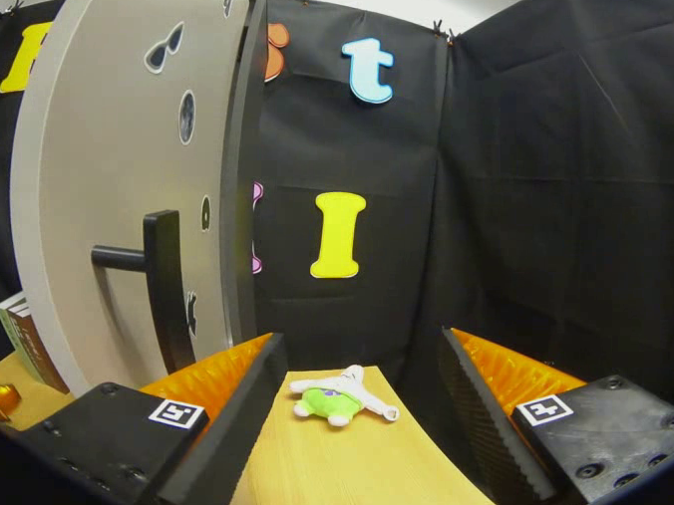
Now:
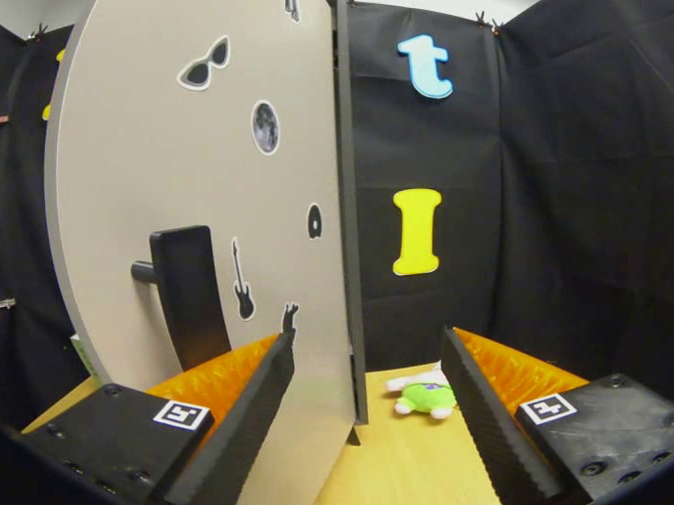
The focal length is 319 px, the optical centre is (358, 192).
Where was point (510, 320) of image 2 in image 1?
[431, 333]
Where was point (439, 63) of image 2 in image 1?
[382, 67]
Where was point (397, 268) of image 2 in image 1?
[314, 270]
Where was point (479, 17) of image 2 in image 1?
[435, 25]
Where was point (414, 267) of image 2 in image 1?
[332, 271]
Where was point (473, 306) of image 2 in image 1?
[391, 315]
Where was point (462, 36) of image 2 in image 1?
[413, 42]
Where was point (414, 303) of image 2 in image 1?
[327, 306]
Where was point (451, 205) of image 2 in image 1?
[375, 212]
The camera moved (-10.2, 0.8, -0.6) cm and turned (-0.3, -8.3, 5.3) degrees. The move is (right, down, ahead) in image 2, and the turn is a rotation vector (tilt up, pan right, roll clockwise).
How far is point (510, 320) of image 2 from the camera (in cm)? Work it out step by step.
In image 1: (431, 333)
Lens distortion: too large to triangulate
Estimated depth ≈ 105.4 cm
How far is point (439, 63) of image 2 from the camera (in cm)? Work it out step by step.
In image 1: (382, 67)
Lens distortion: too large to triangulate
Estimated depth ≈ 107.7 cm
